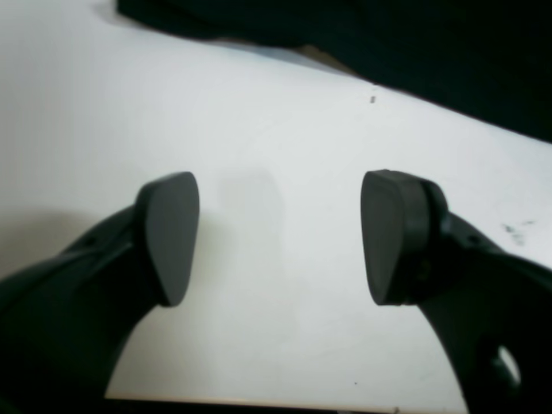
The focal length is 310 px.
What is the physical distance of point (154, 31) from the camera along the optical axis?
218mm

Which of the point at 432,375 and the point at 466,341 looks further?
the point at 432,375

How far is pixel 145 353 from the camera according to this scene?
17.8cm

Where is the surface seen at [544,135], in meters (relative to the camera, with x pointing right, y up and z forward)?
(0.161, 0.043, 0.180)

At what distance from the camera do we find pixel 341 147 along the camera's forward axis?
0.189m

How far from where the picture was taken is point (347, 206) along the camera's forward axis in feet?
0.599

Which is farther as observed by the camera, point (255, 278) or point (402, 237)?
point (255, 278)

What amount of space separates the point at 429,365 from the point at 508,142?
0.138 meters

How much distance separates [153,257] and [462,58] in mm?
213

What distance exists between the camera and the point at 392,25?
0.199m

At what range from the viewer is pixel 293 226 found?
183 mm

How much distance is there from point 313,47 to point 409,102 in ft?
0.235

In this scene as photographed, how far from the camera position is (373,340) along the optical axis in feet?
0.549

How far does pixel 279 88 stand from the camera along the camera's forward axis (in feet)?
0.658

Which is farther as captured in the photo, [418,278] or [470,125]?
[470,125]

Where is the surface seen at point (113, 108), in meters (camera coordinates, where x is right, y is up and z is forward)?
(-0.106, 0.064, 0.210)

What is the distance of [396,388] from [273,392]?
0.215 ft

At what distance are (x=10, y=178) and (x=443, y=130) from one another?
0.276 metres

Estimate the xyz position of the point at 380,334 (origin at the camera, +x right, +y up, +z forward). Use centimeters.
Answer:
(5.7, -7.0, 16.8)

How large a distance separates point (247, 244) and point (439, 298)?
0.395 feet

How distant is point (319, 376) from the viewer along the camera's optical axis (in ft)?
0.547
